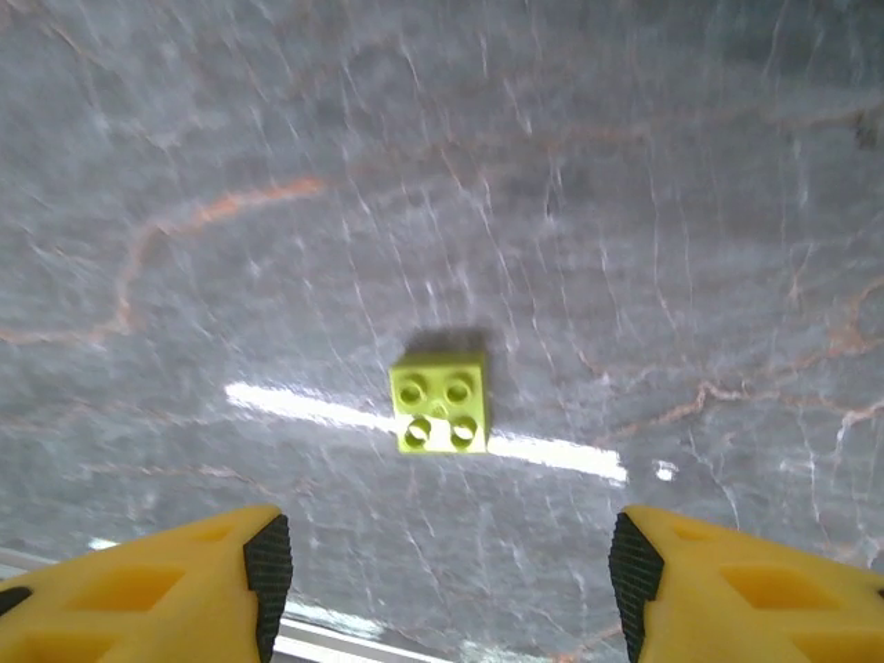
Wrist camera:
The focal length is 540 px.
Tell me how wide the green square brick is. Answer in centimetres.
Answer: I'd estimate 3.1 cm.
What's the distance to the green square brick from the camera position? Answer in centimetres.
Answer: 18.4 cm from the camera.
